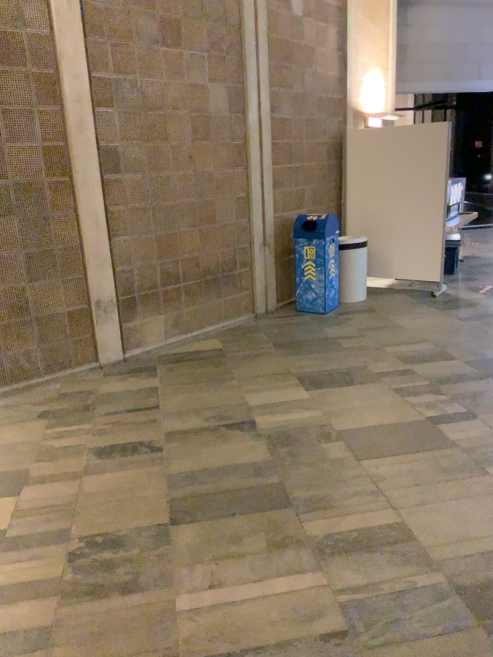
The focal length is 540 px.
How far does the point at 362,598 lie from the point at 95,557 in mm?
1131

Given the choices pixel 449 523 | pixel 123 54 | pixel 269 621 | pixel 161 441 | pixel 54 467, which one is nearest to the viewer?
pixel 269 621

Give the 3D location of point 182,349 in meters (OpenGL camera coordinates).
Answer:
(-0.57, -0.25, -4.89)

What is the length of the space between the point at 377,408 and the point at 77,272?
2.56 meters

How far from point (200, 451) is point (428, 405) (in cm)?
155

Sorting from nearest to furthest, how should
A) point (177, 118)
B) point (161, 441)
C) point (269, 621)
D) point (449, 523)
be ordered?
point (269, 621) < point (449, 523) < point (161, 441) < point (177, 118)

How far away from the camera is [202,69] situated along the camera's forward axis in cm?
495

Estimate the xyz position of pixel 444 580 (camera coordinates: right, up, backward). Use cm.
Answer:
(78, -101, -213)

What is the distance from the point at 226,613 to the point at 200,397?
199cm

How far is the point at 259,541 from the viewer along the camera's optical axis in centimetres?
241

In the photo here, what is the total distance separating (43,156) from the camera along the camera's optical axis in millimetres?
4016

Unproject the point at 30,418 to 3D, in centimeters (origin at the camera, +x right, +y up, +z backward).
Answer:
(-148, -67, -376)

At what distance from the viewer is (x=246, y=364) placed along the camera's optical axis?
4500 millimetres

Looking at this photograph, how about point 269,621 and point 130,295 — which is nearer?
point 269,621

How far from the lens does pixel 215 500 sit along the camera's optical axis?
2.72m

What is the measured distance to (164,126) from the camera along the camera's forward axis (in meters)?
4.74

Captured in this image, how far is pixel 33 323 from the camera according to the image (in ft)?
13.9

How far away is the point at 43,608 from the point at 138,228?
324 centimetres

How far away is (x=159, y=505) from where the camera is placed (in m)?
2.70

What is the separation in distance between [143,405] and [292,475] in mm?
1367

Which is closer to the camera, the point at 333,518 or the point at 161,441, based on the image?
the point at 333,518

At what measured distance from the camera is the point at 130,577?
7.31ft

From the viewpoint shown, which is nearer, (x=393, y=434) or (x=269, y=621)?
(x=269, y=621)
